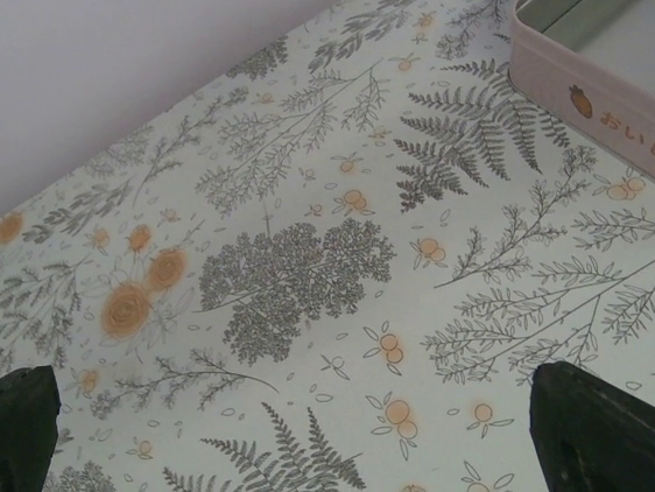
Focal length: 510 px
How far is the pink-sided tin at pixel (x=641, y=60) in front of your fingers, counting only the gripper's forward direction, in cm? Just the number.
25.2
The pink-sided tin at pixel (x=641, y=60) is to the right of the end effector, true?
yep
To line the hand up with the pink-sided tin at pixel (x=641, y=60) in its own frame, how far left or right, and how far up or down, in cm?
21.9 to the right; 2.5 up
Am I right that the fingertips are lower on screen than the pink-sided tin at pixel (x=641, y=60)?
yep
